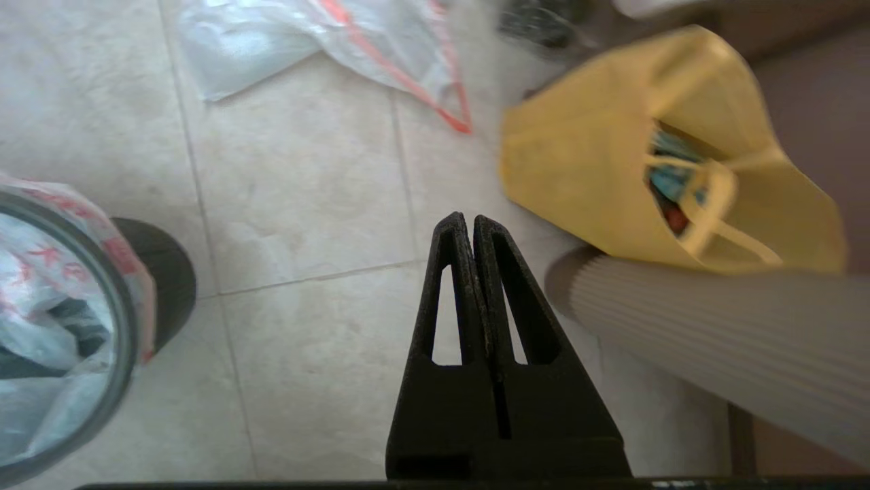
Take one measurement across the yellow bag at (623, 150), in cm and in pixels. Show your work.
True size ≈ 35.7 cm
Opposite edges: (501, 151), (782, 149)
Size in pixels = sqrt((782 - 501)^2 + (151 - 149)^2) = 281 px
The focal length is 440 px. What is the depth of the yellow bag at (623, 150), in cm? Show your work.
Distance from the camera = focal length * true size / size in pixels = 440 * 35.7 / 281 = 55.9 cm
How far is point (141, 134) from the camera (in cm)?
60.4
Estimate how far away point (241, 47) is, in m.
0.564
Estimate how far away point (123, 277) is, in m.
0.390
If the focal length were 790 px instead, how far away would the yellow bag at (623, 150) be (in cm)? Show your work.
Distance from the camera = focal length * true size / size in pixels = 790 * 35.7 / 281 = 100.4 cm
